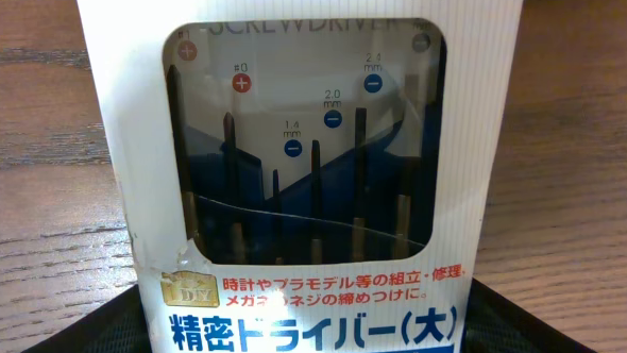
How far into the scene is point 236,284, counting from the camera (centimetres)? Round it.
7 cm
depth of point 230,48
Report lengths in centimetres. Round it.
6 cm
For this image, determine the depth of point 409,177. Report lengths in centimetres. Round it.
7 cm
Estimate how far from the lens point 552,169 is. Report lengths in centimetres. Round it.
9 cm
please estimate depth for point 443,195
Report lengths in centimetres. Round it.
7 cm
please estimate depth for point 444,240
Report lengths in centimetres. Round it.
7 cm
